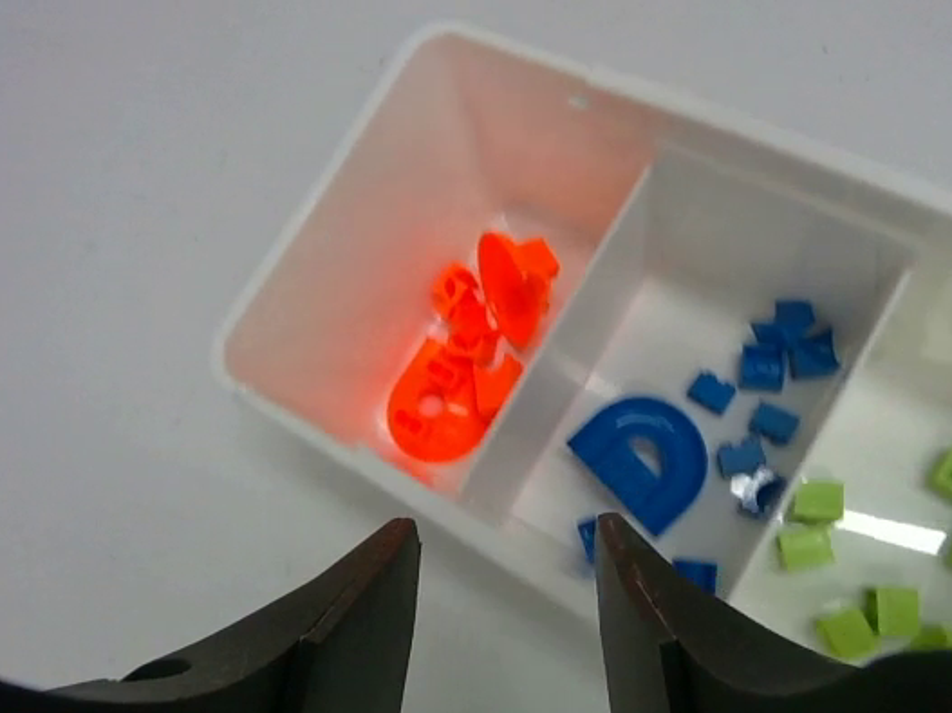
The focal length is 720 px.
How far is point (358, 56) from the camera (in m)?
0.356
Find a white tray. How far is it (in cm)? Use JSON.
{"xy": [685, 215], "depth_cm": 25.0}
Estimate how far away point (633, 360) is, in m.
0.285
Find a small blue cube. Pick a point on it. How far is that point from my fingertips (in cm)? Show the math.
Where the fingertips would meet: at (506, 530), depth ≈ 14.9 cm
Small blue cube: at (774, 423), depth ≈ 26.0 cm
Forward = object depth - fingertip depth = 26.0 - 14.9 = 11.1 cm
Right of the fingertips ≈ 9.4 cm
Down from the fingertips ≈ -2.5 cm
Straight-line distance = √(forward² + right² + down²) = √(11.1² + 9.4² + (-2.5)²) = 14.8 cm
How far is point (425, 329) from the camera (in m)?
0.308
